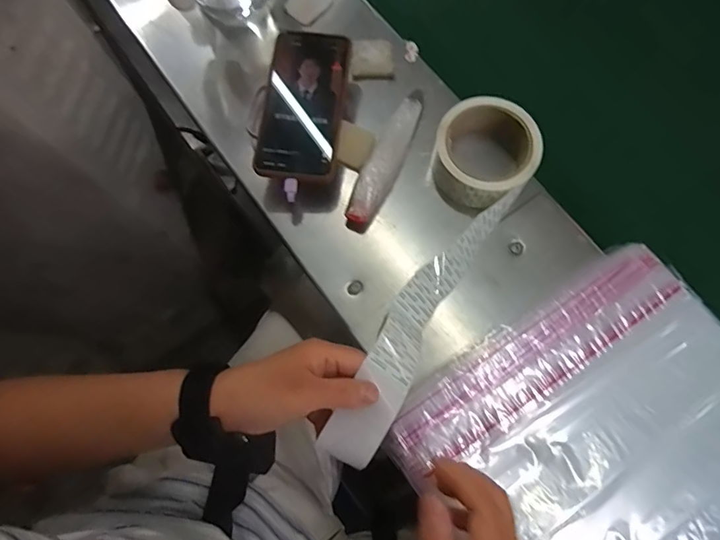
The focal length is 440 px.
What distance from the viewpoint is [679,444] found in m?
0.358

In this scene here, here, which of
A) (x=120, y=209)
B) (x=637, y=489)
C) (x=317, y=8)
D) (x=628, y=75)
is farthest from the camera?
(x=628, y=75)

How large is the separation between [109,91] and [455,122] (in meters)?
0.430

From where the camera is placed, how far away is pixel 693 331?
383 mm

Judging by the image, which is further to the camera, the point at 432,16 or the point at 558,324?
the point at 432,16

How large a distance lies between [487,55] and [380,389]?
0.711 metres

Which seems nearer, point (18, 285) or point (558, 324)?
point (558, 324)

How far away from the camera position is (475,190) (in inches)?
16.16

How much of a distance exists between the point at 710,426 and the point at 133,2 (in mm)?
884

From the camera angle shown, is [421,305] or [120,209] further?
[120,209]

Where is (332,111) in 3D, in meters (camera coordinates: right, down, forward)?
(-0.027, -0.153, 0.430)

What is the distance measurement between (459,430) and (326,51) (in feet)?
1.243

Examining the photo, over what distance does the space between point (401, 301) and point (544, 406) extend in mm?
147

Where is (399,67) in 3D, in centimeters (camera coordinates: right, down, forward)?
(4.3, -22.3, 48.9)

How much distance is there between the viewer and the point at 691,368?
37.6 centimetres

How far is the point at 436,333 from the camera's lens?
0.409 metres

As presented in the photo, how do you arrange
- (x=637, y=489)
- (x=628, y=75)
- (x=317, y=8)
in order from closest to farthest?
(x=637, y=489) < (x=317, y=8) < (x=628, y=75)

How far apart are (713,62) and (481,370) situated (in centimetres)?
69.8

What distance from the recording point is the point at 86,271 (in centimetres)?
73.7

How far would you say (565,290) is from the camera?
0.391 metres

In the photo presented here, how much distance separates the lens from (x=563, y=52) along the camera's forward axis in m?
0.778

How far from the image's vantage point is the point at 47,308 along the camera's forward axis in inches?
29.91

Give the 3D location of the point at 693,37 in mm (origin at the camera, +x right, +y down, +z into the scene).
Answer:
(528, -367, 704)
